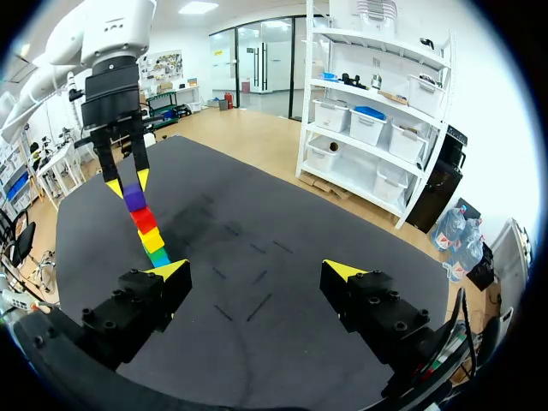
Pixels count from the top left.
Quick one: the surface at (195,74) or the surface at (342,163), which is farther out from the camera?
surface at (195,74)
Depth check: which is nearer the camera, the surface at (247,151) or the surface at (177,220)?
surface at (177,220)
distance from camera to the surface at (288,314), in m?
0.24
Which sits in front relative to the camera, the surface at (180,132) or the surface at (379,276)?
surface at (379,276)
how far away is the surface at (177,220) from the surface at (379,276)
Give it in m.
0.40
